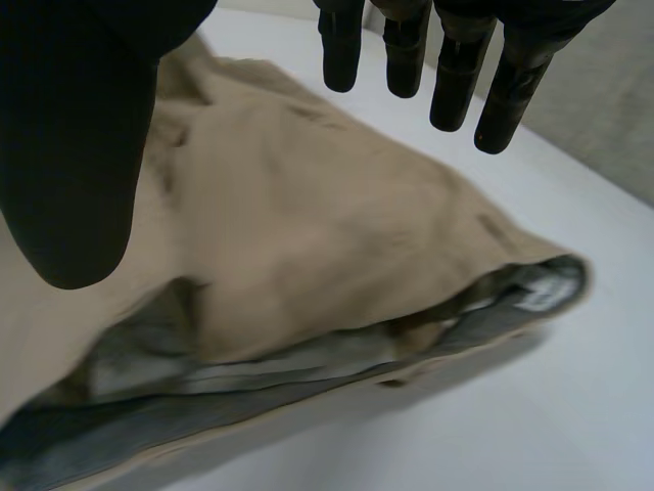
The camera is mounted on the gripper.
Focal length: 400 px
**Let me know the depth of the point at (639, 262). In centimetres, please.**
Around 48.3 centimetres.

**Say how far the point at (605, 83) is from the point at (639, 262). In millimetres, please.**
Around 326 millimetres.

